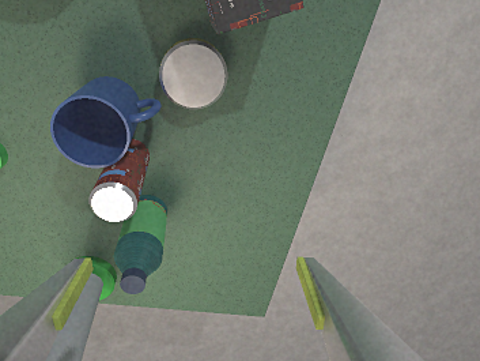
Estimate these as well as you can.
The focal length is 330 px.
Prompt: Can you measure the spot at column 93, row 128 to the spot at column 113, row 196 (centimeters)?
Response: 14.2 centimeters

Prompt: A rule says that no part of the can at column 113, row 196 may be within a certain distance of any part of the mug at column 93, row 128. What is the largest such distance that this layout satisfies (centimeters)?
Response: 0.5 centimeters

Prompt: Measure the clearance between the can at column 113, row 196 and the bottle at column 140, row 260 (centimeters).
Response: 4.5 centimeters

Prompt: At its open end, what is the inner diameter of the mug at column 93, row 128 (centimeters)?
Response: 7.9 centimeters

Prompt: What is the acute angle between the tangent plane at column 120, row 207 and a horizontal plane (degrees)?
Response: 0°

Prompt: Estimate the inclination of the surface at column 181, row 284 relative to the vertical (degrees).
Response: 90°

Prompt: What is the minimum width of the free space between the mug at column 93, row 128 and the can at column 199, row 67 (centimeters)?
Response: 1.2 centimeters

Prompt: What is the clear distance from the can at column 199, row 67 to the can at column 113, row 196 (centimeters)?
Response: 8.1 centimeters

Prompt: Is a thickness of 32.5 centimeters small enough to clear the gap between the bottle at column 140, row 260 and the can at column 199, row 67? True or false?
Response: False

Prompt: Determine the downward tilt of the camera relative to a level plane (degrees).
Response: 60°

